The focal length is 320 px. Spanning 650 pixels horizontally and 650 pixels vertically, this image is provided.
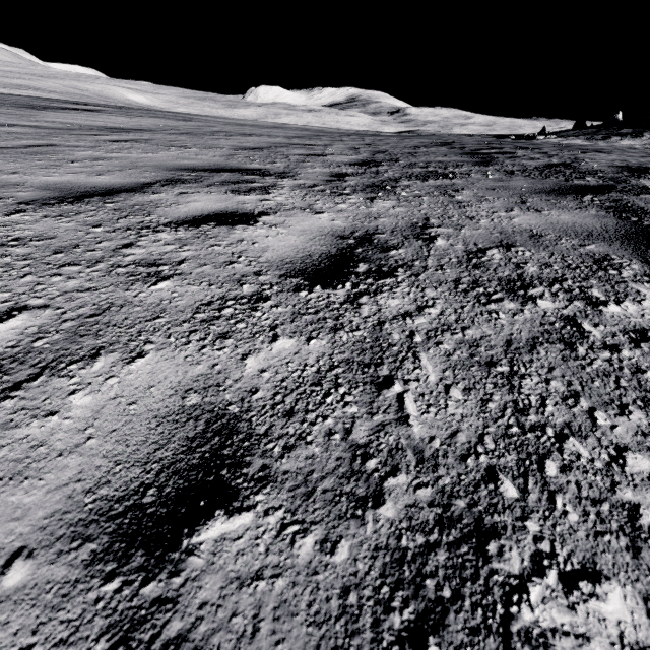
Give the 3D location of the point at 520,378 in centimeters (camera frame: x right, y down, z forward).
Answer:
(70, 19, 117)

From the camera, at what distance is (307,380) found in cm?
114

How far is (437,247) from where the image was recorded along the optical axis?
2.18m

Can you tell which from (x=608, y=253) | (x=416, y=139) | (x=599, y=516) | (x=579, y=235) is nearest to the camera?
(x=599, y=516)

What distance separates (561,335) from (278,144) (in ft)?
23.3

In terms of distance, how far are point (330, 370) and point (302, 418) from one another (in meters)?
0.24

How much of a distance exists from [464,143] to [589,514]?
1177cm

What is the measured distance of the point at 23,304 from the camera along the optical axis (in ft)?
4.43

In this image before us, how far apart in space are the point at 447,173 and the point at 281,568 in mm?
5060

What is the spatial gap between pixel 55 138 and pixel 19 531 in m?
6.74

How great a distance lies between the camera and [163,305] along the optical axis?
4.70 feet

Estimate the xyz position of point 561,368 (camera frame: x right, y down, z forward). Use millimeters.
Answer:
(879, 161, 1210)

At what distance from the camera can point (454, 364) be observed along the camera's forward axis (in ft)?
4.03

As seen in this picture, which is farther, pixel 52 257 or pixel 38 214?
pixel 38 214

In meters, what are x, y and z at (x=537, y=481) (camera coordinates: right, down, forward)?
(0.56, 0.41, 0.85)

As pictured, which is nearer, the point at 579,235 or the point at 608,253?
the point at 608,253

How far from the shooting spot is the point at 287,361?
1211 mm

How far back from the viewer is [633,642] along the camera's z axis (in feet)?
1.99

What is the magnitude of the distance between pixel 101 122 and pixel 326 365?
10.7 m

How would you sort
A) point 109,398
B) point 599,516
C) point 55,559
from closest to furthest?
1. point 55,559
2. point 599,516
3. point 109,398

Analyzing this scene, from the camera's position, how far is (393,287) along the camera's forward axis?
1.72 m

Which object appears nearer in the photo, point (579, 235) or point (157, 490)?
point (157, 490)

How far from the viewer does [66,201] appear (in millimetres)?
2393
